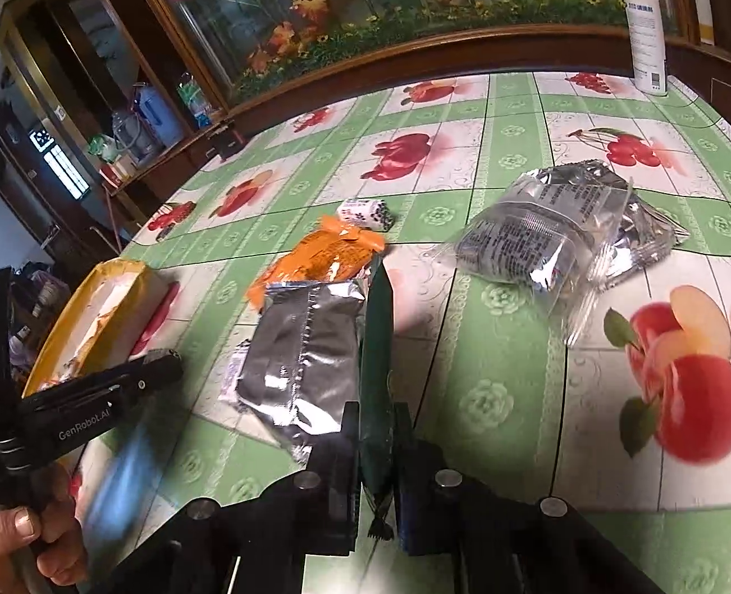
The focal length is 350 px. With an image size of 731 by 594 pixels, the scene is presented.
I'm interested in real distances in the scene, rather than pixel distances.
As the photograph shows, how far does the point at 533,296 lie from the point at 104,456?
1.018 feet

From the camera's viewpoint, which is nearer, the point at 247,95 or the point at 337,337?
the point at 337,337

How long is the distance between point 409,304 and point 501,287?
4.9 cm

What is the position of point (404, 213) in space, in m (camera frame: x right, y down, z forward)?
(0.027, -0.058, 0.235)

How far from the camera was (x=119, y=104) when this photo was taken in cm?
149.6

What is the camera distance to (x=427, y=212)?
0.23 m

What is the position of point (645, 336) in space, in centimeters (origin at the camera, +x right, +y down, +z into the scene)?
(12.5, 1.5, 11.6)

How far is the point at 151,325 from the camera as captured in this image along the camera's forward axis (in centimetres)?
28.1

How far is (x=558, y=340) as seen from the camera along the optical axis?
0.442ft

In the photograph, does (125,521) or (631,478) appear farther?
(125,521)

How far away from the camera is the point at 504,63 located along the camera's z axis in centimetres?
83.0

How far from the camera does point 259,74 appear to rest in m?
1.14

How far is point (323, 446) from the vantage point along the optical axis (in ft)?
0.30

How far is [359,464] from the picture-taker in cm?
8.5

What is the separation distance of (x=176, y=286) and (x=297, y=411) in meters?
0.25

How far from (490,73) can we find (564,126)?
0.24 meters

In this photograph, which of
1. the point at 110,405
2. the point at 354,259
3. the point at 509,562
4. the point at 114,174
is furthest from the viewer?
the point at 114,174

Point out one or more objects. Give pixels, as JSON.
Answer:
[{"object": "white spray bottle", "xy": [644, 21]}]
